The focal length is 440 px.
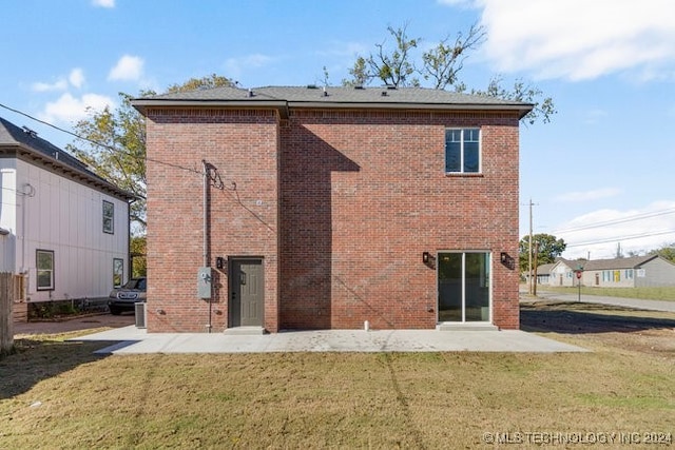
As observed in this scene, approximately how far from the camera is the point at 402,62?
26.7m

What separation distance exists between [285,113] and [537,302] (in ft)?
84.5

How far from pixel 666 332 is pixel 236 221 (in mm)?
13948

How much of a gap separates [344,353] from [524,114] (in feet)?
30.0

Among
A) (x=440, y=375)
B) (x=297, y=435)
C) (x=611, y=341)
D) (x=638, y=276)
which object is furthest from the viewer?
(x=638, y=276)

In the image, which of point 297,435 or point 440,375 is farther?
point 440,375

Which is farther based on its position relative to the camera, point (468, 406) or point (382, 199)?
point (382, 199)

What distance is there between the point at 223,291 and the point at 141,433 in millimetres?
6951

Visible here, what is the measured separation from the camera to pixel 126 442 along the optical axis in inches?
190

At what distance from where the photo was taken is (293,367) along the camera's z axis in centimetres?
816

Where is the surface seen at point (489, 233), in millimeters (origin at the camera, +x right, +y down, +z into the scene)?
(4498, 249, 12906)

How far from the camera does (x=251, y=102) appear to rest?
39.1 ft

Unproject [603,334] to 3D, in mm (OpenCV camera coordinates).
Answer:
(8184, 3371, 13438)

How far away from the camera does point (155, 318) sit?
11.9 meters

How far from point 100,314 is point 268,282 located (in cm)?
1154

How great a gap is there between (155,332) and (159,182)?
13.4 feet

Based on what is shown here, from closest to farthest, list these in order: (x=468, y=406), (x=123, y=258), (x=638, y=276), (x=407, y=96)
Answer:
(x=468, y=406) < (x=407, y=96) < (x=123, y=258) < (x=638, y=276)

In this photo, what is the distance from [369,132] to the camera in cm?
1298

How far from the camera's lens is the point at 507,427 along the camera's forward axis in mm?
5297

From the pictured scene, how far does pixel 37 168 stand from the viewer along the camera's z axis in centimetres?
1683

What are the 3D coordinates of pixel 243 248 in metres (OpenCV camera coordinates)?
(-2.59, 0.64, 11.98)

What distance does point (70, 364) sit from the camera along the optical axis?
8.54m

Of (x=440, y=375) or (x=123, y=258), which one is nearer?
(x=440, y=375)
